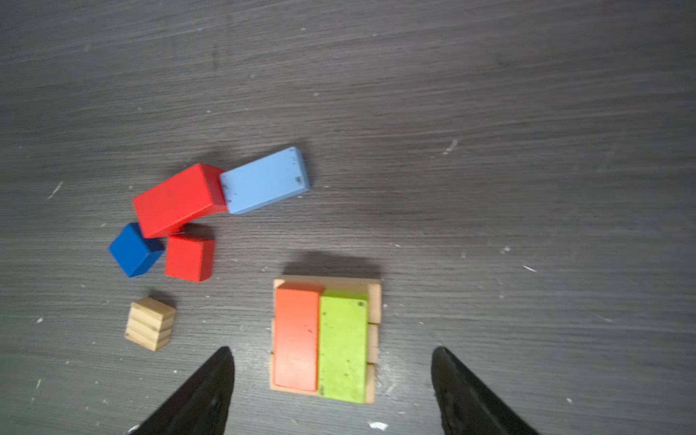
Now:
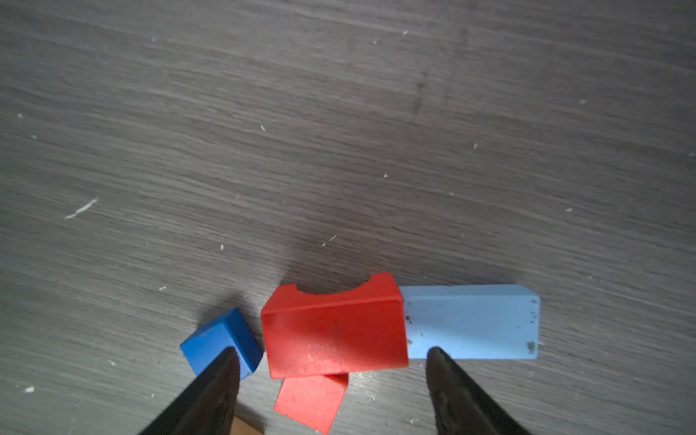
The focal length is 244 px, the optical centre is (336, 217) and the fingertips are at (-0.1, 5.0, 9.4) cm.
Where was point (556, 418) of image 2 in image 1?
[353, 237]
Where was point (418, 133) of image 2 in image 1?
[220, 80]
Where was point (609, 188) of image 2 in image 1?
[334, 72]
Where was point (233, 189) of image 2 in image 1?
[130, 149]
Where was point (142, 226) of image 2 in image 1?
[87, 189]
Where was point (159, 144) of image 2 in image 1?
[89, 137]
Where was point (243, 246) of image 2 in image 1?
[141, 182]
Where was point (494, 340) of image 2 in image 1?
[276, 182]
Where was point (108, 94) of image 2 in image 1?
[60, 119]
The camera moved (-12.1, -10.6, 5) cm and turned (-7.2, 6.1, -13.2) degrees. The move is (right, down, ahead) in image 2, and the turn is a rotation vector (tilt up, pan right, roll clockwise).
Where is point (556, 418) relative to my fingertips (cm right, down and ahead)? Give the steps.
Match in image 1: (353, 237)
Lens distortion: small
Corrected for the turn = (353, 237) rotated by (7.2, -6.1, 13.2) degrees = (326, 207)
Parallax in x = 326 − 556 = -230 px
Pixels from centre = 326 − 336 = -10 px
Depth = (focal length × move right − pixels from centre × move ahead) ÷ parallax = (244 × (-12.1) − (-10) × 5) ÷ (-230) = (-2952.4 − (-50)) ÷ (-230) = -2902.4 ÷ (-230) = 12.6 cm
Right of the camera ≈ 11.5 cm
Down from the camera ≈ 9.7 cm
From the fingertips = (right, down, depth) − fingertips = (11.5, 9.7, 12.6) − (-0.1, 5.0, 9.4) = (11.6, 4.7, 3.2) cm
Would the fingertips close on that exact spot? no
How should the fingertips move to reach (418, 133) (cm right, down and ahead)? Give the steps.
Match in image 1: (220, 80)
Lens distortion: small
Corrected for the turn = (220, 80) rotated by (7.2, -6.1, 13.2) degrees = (218, -3)
Parallax in x = 218 − 418 = -200 px
Pixels from centre = 218 − 336 = -118 px
Depth = (focal length × move right − pixels from centre × move ahead) ÷ parallax = (244 × (-12.1) − (-118) × 5) ÷ (-200) = (-2952.4 − (-590)) ÷ (-200) = -2362.4 ÷ (-200) = 11.8 cm
Right of the camera ≈ 4.0 cm
Down from the camera ≈ -3.8 cm
From the fingertips = (right, down, depth) − fingertips = (4.0, -3.8, 11.8) − (-0.1, 5.0, 9.4) = (4.1, -8.8, 2.4) cm
Would the fingertips close on that exact spot? no
